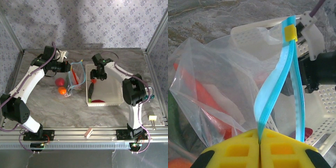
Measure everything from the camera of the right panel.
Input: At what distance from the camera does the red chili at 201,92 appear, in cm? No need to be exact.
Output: Depth: 28 cm.
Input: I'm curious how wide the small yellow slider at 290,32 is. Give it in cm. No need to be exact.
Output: Roughly 1 cm.
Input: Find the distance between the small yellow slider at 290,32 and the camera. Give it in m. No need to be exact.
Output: Maybe 0.12 m.
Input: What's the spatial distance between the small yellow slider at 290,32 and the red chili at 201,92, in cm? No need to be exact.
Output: Best guess: 23 cm.
